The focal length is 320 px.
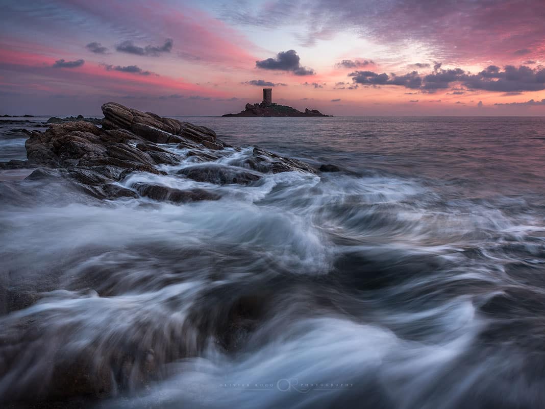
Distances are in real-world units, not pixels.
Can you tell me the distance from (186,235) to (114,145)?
6.83 m

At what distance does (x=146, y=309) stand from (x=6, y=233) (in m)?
2.62

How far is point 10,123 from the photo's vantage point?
52726 millimetres

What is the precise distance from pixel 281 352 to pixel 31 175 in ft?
22.0

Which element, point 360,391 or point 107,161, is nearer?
point 360,391

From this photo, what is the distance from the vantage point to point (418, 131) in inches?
1782

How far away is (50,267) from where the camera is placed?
3.66m

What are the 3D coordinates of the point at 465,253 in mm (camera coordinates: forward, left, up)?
(5254, -3195, -812)

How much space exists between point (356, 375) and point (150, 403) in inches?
61.3

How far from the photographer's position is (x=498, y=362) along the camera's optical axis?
8.67 ft

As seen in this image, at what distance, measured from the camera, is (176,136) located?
17969 millimetres

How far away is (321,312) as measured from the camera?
11.6 ft

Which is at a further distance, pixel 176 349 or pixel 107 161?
pixel 107 161

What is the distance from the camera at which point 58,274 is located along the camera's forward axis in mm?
3517

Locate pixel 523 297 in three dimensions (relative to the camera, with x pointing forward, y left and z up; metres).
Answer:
(3.76, -3.00, -1.11)

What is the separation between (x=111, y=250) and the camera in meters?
4.45

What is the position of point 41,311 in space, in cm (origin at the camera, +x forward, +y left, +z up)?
(284, 195, -91)

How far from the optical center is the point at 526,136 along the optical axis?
34.5m

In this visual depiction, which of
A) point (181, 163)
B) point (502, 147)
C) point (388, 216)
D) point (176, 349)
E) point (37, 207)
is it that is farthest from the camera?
point (502, 147)

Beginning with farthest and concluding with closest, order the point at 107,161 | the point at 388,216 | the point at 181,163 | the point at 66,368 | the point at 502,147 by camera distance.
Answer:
the point at 502,147, the point at 181,163, the point at 107,161, the point at 388,216, the point at 66,368

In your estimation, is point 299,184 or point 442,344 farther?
point 299,184

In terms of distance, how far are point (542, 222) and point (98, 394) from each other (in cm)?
886

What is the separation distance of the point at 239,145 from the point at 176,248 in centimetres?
2014
